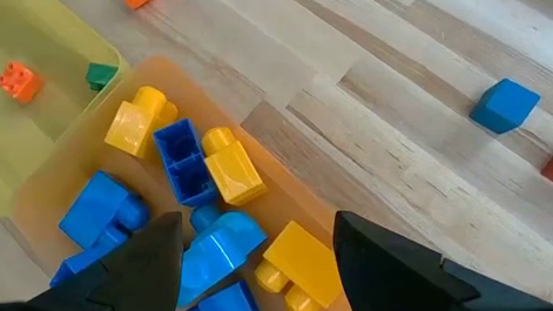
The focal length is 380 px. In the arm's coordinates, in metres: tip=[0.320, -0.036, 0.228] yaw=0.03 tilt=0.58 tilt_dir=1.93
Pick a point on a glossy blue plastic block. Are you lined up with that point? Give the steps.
Glossy blue plastic block: at (231, 235)
Going straight down, the gripper lands at: (294, 232)
Error right in the image ≈ -0.048 m
Error up in the image ≈ -0.003 m
Image right, in the arm's axes = (cos(yaw), sin(yaw)) = (cos(0.03), sin(0.03)) = (1.000, 0.030)
Image up, in the arm's axes = (-sin(yaw), cos(yaw)) = (-0.030, 1.000)
Move = error right × image right + error up × image up = -0.048 × (1.000, 0.030) + (-0.003) × (-0.030, 1.000) = (-0.048, -0.004) m
New position = tip + move = (0.320, -0.036) + (-0.048, -0.004) = (0.272, -0.040) m
Length of the move = √((-0.048)² + (-0.004)²) = 0.048 m
Lined up (within 0.02 m)? 0.048 ≥ 0.02, so no
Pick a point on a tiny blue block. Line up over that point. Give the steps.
Tiny blue block: at (194, 189)
Going straight down, the gripper lands at: (294, 232)
Error right in the image ≈ -0.079 m
Error up in the image ≈ 0.034 m
Image right, in the arm's axes = (cos(yaw), sin(yaw)) = (cos(0.03), sin(0.03)) = (1.000, 0.030)
Image up, in the arm's axes = (-sin(yaw), cos(yaw)) = (-0.030, 1.000)
Move = error right × image right + error up × image up = -0.079 × (1.000, 0.030) + 0.034 × (-0.030, 1.000) = (-0.080, 0.032) m
New position = tip + move = (0.320, -0.036) + (-0.080, 0.032) = (0.240, -0.004) m
Length of the move = √((-0.080)² + 0.032²) = 0.086 m
Lined up before moving (within 0.02 m)? 0.086 ≥ 0.02, so no
